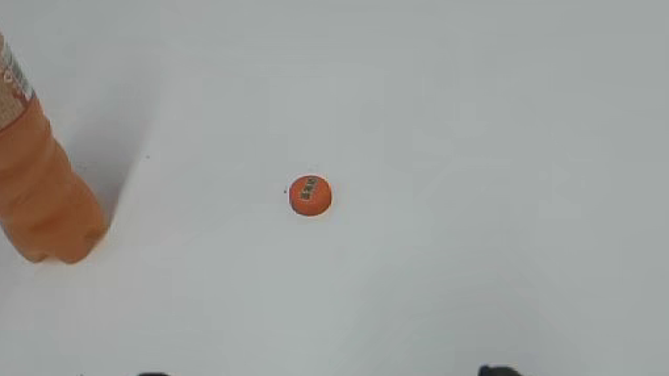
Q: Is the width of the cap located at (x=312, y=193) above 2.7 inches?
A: no
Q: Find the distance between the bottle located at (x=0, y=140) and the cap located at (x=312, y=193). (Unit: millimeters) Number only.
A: 191
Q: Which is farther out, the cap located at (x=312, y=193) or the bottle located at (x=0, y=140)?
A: cap
